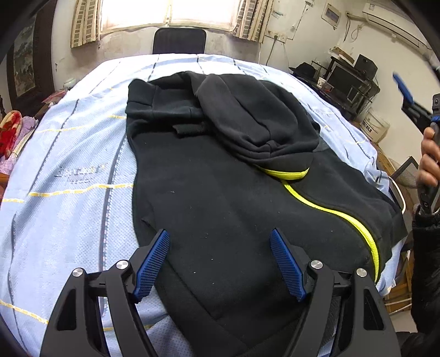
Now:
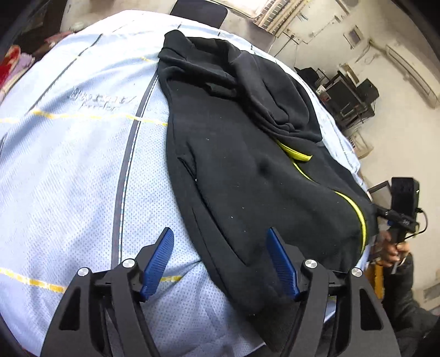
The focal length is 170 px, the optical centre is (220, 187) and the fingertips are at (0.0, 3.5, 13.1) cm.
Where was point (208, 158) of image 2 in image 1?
[171, 214]
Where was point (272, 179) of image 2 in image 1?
[250, 219]
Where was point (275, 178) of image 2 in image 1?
[254, 217]
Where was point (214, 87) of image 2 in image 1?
[181, 128]
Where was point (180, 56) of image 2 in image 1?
[145, 105]
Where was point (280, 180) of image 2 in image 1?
[260, 218]
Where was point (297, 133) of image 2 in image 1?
[282, 149]
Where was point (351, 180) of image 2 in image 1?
[362, 183]
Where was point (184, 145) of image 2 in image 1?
[146, 206]
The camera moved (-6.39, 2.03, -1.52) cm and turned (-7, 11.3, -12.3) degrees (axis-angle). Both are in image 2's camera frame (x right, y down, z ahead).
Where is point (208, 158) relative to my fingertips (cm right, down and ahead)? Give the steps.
In image 1: (171, 214)
Lens distortion: small
With the camera's turn undone = (171, 214) rotated by (7, -11.3, 12.3) degrees = (130, 179)
Shift in x = 130 - 208 = -78 px
Pixels from centre = 130 - 220 = -90 px
Depth = (focal length · move right - pixels from centre · move ahead) / shift = (170 · (-6.39) - (-90) · (-1.52)) / (-78) = (-1086.3 - 136.8) / (-78) = -1223.1 / (-78) = 15.7 cm
Right of the camera = (x - centre x) · depth / focal length = (208 - 220) · 15.7 / 170 = -1.1 cm
Down from the camera = (y - centre y) · depth / focal length = (158 - 187) · 15.7 / 170 = -2.7 cm
From the fingertips = (right, down, depth) - fingertips = (-1.1, -2.7, 15.7) - (0.0, 3.5, 13.1) = (-1.1, -6.2, 2.6) cm
If I closed now, would that point be between the fingertips? no
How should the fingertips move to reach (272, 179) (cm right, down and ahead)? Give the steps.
In image 1: (250, 219)
Lens distortion: small
With the camera's turn undone = (250, 219) rotated by (7, -11.3, 12.3) degrees = (211, 200)
Shift in x = 211 - 272 = -61 px
Pixels from centre = 211 - 220 = -9 px
Depth = (focal length · move right - pixels from centre · move ahead) / shift = (170 · (-6.39) - (-9) · (-1.52)) / (-61) = (-1086.3 - 13.68) / (-61) = -1099.98 / (-61) = 18.0 cm
Right of the camera ≈ 5.7 cm
Down from the camera ≈ -0.8 cm
From the fingertips = (right, down, depth) - fingertips = (5.7, -0.8, 18.0) - (0.0, 3.5, 13.1) = (5.7, -4.3, 4.9) cm
If I closed now, would that point be between the fingertips? no
